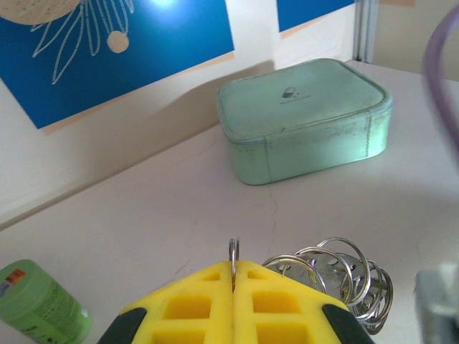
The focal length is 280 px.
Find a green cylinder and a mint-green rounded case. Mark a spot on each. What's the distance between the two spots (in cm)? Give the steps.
Green cylinder: at (37, 307), depth ≈ 26.0 cm
Mint-green rounded case: at (311, 116), depth ≈ 41.2 cm
Difference in the image plane ≈ 36.4 cm
Depth difference = 41.2 − 26.0 = 15.2 cm
Total distance = √(difference in the image plane² + depth difference²) = √(36.4² + 15.2²) = 39.4 cm
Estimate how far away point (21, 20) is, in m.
0.414
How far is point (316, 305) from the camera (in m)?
0.064
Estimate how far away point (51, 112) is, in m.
0.486
